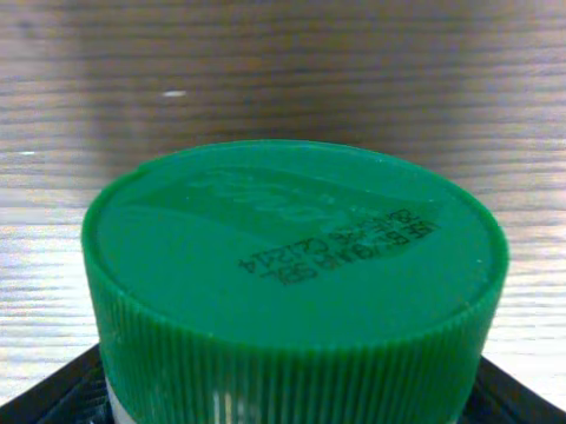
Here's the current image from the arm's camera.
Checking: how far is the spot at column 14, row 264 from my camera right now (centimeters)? 11.4 cm
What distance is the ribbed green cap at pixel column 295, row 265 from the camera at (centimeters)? 6.2 cm
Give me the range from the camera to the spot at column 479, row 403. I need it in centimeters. 6.5 cm
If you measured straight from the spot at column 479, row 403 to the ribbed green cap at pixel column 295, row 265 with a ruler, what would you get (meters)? 0.039 m
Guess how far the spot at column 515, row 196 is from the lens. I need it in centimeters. 11.0 cm
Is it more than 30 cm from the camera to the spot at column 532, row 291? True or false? false
